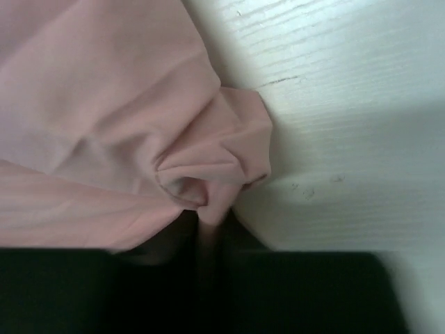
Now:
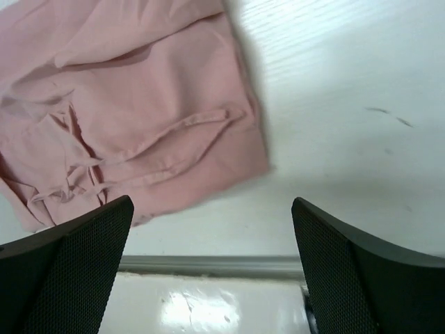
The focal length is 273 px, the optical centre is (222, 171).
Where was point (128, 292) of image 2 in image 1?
out of view
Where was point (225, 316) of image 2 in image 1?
out of view
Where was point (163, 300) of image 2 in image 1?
out of view
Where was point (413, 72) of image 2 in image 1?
out of view
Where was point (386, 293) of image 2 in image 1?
on the gripper
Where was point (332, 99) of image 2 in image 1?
out of view
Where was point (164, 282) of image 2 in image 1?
out of view
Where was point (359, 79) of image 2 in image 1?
out of view
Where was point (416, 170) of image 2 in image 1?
out of view
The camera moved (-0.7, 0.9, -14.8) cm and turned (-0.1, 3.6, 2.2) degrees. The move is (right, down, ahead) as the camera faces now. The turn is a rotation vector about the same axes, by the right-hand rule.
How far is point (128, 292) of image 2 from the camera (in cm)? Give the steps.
In image 1: out of view, so can't triangulate
Depth by eye: about 44.9 cm
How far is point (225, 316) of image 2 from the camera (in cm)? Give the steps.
In image 1: out of view, so can't triangulate
Depth by eye: about 38.1 cm
